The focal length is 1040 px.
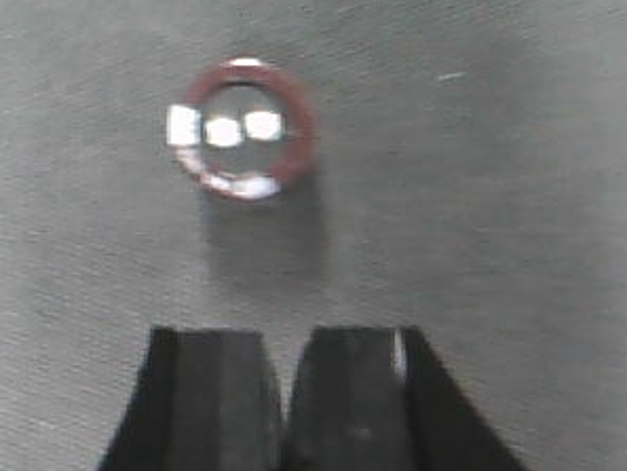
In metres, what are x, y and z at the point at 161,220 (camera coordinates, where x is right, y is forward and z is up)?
(-0.038, 0.263, 0.004)

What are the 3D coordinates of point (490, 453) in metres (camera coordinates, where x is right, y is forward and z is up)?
(0.015, 0.092, -0.018)

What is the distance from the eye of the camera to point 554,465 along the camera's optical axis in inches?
10.40

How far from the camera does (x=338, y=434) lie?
0.096 metres

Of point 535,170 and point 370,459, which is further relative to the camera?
point 535,170

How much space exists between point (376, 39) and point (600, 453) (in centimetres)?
11.6

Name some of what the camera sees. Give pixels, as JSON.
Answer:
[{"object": "cylindrical capacitor", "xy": [241, 127]}]

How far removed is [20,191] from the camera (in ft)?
0.864

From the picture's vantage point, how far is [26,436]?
0.849 ft

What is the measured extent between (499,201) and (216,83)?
0.087 m

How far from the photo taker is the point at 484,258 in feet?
0.875

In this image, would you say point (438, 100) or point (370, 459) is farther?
point (438, 100)

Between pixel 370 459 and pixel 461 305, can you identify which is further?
pixel 461 305

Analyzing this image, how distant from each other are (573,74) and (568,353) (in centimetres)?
7.0

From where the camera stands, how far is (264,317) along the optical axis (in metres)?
0.262

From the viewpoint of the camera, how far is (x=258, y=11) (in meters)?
0.267

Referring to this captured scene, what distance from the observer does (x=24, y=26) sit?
0.267 metres

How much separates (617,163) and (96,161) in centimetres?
13.2
